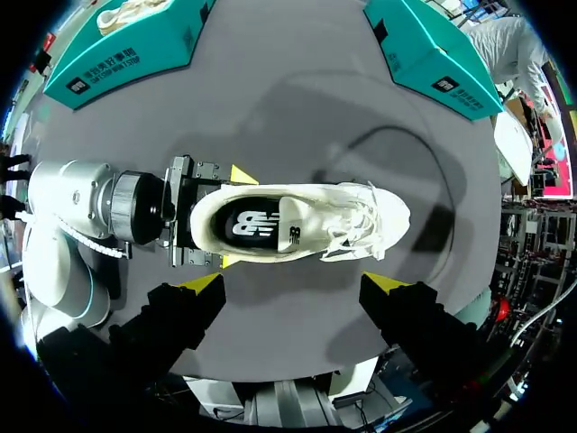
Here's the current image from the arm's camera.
[INFO] sensor-to-spot at pixel 202,215 distance (cm): 14.1
[INFO] the spot at pixel 191,189 depth value (cm): 22.6
[INFO] the spot at pixel 425,184 depth value (cm): 31.2
[INFO] the spot at pixel 196,267 observed depth (cm): 24.8
[INFO] the spot at pixel 433,248 depth estimate (cm): 32.3
[INFO] the spot at pixel 284,320 distance from viewpoint (cm): 27.3
[INFO] point-to-point distance the spot at pixel 433,248–the spot at pixel 191,189 (cm): 46.0
